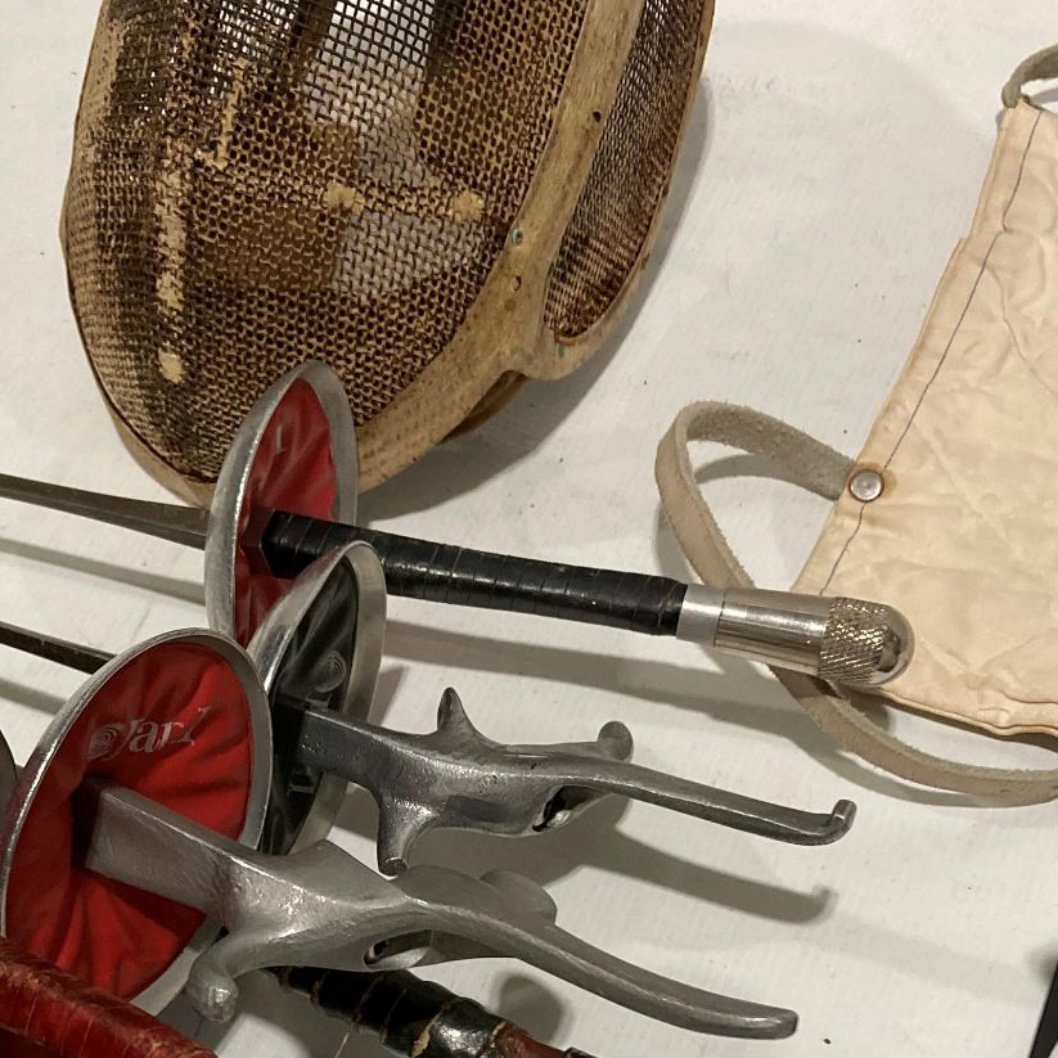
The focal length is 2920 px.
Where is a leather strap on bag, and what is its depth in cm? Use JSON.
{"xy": [797, 685], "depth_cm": 88.9}
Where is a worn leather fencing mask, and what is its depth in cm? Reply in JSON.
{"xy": [383, 46], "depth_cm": 84.2}
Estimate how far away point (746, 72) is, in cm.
107.7
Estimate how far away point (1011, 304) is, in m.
0.954
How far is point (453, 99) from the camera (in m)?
0.845
